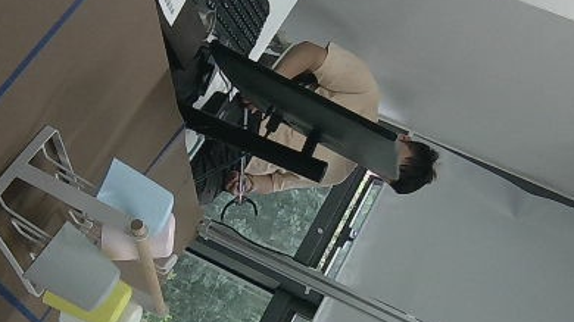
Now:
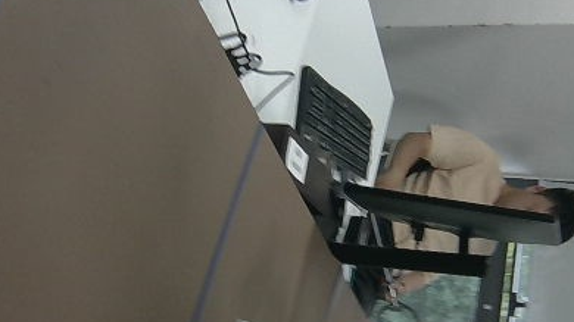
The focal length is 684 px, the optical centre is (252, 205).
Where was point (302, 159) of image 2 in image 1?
[178, 0]
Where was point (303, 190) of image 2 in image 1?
[168, 32]
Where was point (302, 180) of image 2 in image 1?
[170, 21]
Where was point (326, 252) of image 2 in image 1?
[172, 104]
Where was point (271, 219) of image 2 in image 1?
[118, 38]
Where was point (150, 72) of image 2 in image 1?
out of view
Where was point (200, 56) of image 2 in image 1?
out of view
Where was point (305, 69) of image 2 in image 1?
out of view
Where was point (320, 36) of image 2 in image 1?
out of view
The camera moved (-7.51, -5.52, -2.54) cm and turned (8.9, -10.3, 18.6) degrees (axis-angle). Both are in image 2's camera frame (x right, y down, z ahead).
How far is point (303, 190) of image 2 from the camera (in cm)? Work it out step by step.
Match in image 1: (168, 32)
Lens distortion: small
Corrected for the turn = (168, 32) rotated by (-8.9, 10.3, -18.6) degrees = (258, 156)
Shift in x = 258 - 303 = -45 px
Pixels from centre = 258 - 252 = 6 px
Depth = (focal length · move right - pixels from centre · move ahead) / shift = (684 · (-7.51) - 6 · (-2.54)) / (-45) = (-5136.84 - (-15.24)) / (-45) = -5121.6 / (-45) = 113.8 cm
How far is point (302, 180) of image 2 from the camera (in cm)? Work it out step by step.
Match in image 1: (170, 21)
Lens distortion: small
Corrected for the turn = (170, 21) rotated by (-8.9, 10.3, -18.6) degrees = (256, 146)
Shift in x = 256 - 302 = -46 px
Pixels from centre = 256 - 252 = 4 px
Depth = (focal length · move right - pixels from centre · move ahead) / shift = (684 · (-7.51) - 4 · (-2.54)) / (-46) = (-5136.84 - (-10.16)) / (-46) = -5126.68 / (-46) = 111.4 cm
